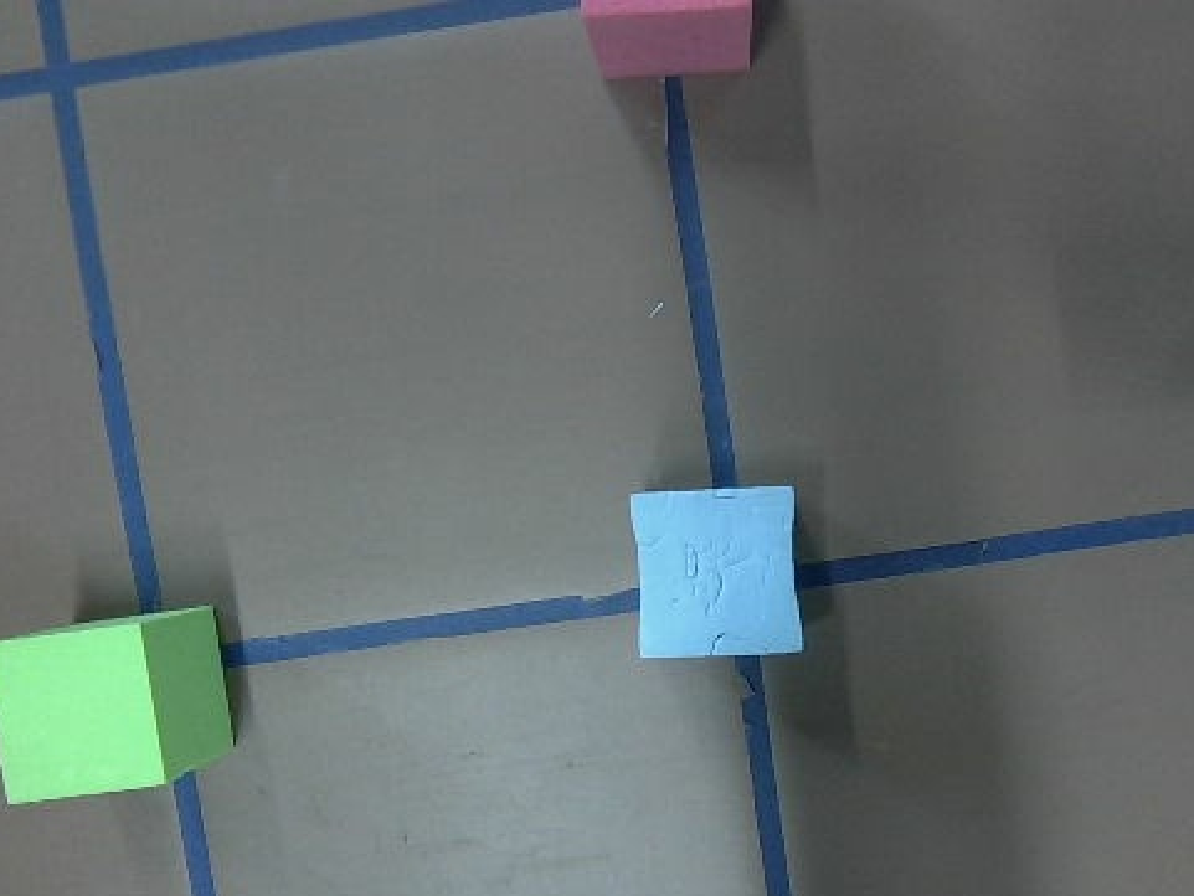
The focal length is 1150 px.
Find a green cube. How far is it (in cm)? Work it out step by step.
Location: (107, 706)
Opposite edges: (96, 624), (121, 789)
Span in pixels = √((121 − 96)² + (789 − 624)²) = 167 px
Physical span ≈ 6.2 cm
Distance = focal length × physical span / span in pixels = 1150 × 6.2 / 167 = 42.7 cm
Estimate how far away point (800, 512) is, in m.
0.468
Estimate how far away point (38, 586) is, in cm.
47.9
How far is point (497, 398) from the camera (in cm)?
46.7
